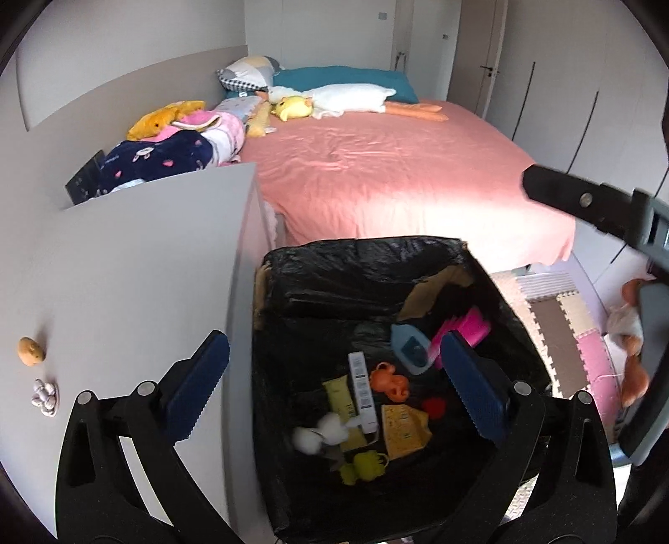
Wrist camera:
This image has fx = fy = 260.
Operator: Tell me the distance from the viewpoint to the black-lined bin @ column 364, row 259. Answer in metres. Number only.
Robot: 0.381
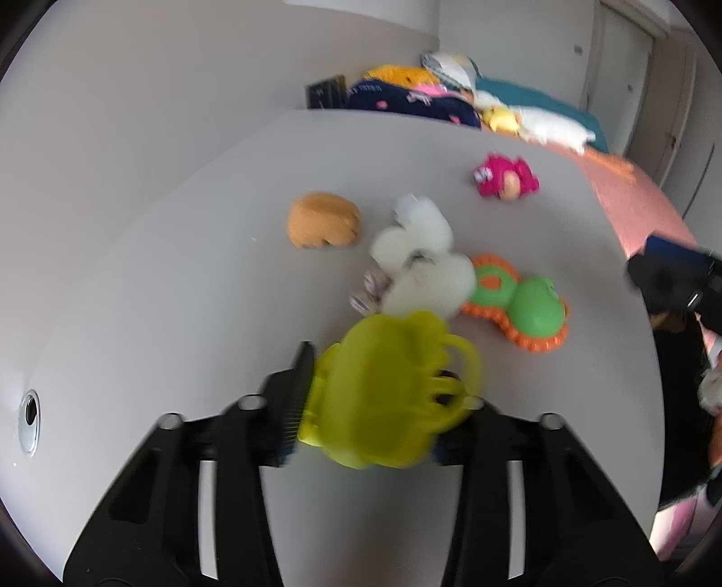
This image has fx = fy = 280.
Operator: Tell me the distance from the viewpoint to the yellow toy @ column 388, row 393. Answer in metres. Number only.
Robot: 0.076
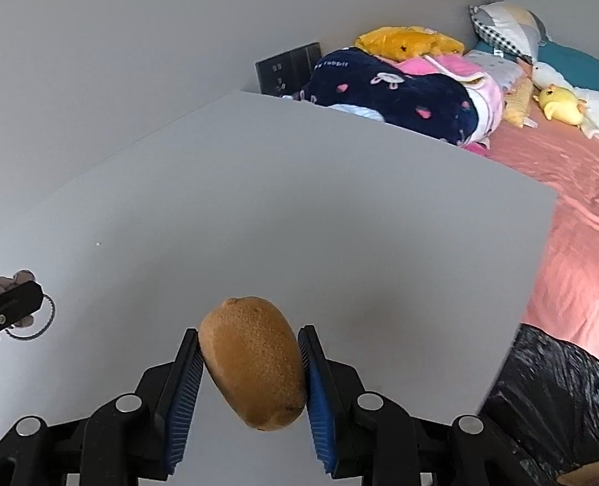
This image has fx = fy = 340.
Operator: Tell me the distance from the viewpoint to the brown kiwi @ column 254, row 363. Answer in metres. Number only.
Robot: 0.096
